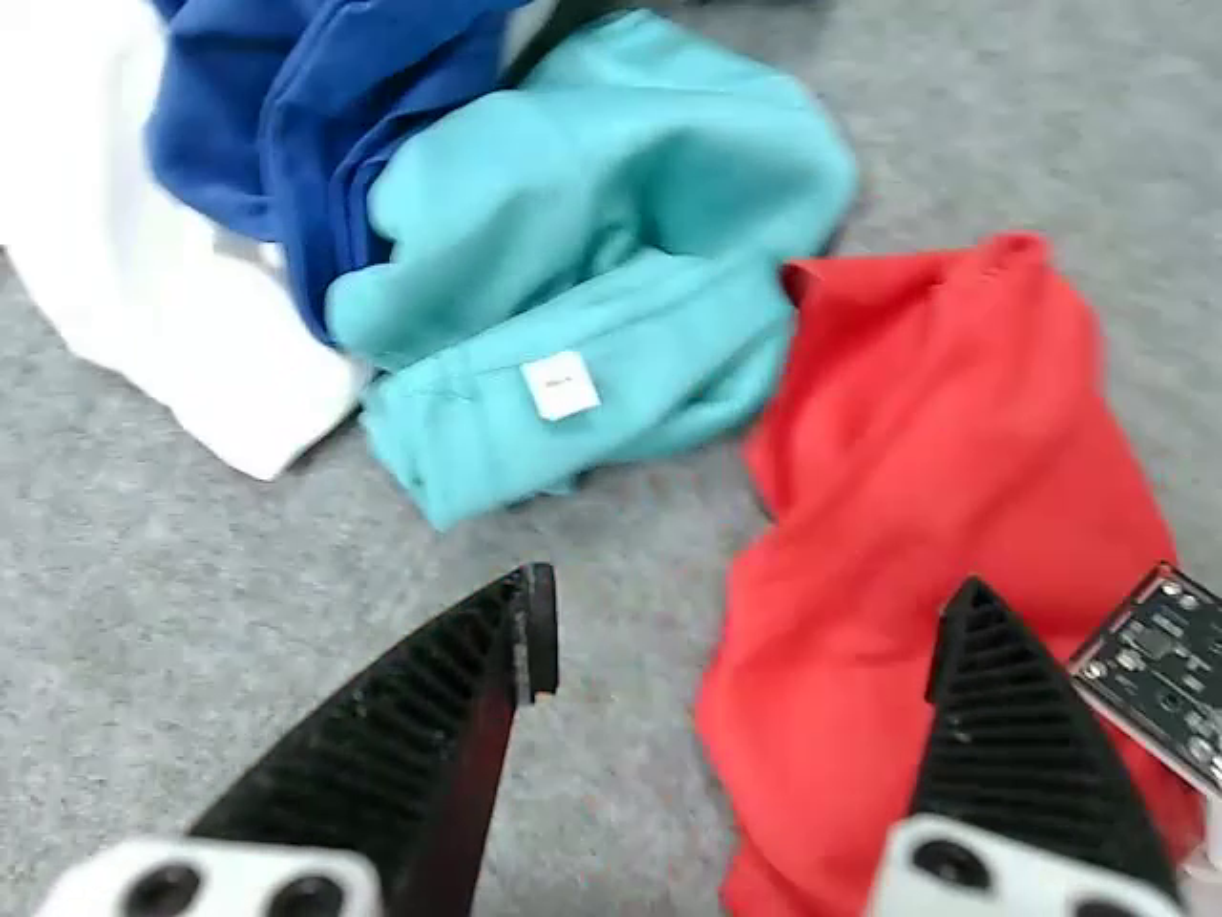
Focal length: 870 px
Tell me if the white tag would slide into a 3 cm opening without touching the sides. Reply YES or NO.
YES

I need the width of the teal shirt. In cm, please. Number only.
12.4

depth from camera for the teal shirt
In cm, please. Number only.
26.8

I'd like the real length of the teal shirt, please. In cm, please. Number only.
17.7

